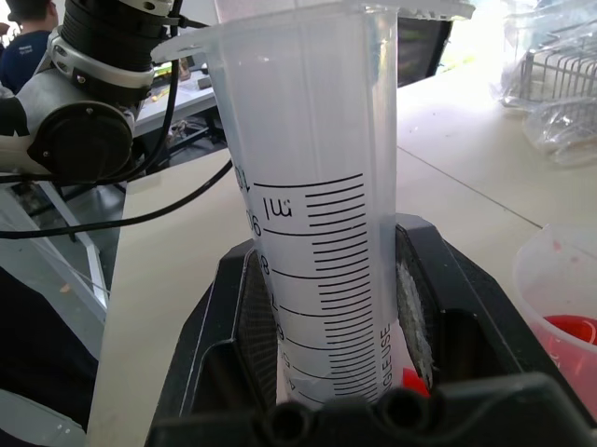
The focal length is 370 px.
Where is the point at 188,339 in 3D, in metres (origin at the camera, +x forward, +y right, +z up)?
(0.063, -0.018, -0.020)

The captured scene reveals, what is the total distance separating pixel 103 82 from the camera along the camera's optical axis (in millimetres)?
230

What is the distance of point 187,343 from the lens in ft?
0.207

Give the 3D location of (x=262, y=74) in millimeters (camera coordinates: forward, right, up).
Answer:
(63, -5, 25)

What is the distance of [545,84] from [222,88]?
1.652 feet

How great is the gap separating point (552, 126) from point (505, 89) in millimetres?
119

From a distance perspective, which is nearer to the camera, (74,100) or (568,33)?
(74,100)

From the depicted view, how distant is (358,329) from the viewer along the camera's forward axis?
3.24 inches

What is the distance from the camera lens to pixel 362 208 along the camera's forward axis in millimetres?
71

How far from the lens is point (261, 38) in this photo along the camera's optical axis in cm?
6.1

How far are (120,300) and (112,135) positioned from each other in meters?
0.192

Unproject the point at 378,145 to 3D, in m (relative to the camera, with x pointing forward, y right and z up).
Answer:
(0.069, 0.016, 0.014)

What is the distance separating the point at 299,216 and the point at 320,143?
14 mm

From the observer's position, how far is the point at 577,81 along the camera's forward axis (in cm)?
39.4

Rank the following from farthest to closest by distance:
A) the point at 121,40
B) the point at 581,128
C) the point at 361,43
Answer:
the point at 581,128, the point at 121,40, the point at 361,43

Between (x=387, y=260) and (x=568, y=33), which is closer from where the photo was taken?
(x=387, y=260)

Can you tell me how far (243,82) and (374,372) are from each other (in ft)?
0.239

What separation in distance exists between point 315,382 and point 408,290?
0.116ft

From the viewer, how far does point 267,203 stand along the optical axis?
7.2cm

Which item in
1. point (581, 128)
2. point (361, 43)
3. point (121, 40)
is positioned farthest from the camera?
point (581, 128)

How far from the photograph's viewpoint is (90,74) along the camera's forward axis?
22.5cm

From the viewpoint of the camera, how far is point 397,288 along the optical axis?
0.085 meters
